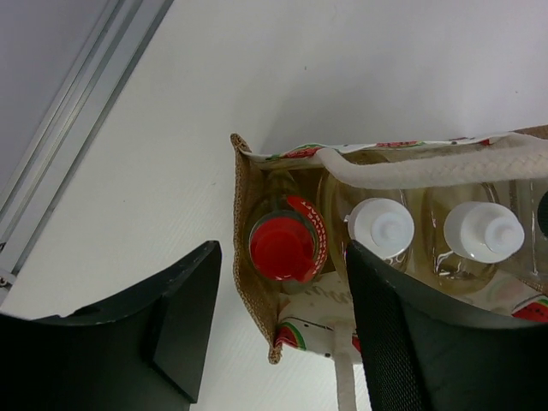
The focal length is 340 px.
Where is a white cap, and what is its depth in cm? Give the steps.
Pixel: (381, 224)
Edges: (355, 207), (409, 243)
Span in the image = sqrt((409 - 355)**2 + (243 - 207)**2) = 65 px
Real span ~ 3.2 cm
Depth = focal length * real span / span in the image = 340 * 3.2 / 65 = 16.7 cm
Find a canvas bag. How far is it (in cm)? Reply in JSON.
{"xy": [507, 156], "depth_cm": 9.6}
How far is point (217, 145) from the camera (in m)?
0.353
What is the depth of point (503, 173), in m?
0.095
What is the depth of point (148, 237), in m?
0.357
